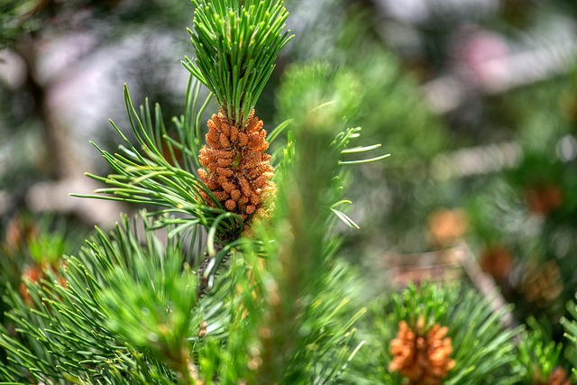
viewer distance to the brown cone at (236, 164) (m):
0.312
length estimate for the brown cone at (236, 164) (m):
0.040
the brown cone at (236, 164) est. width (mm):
26
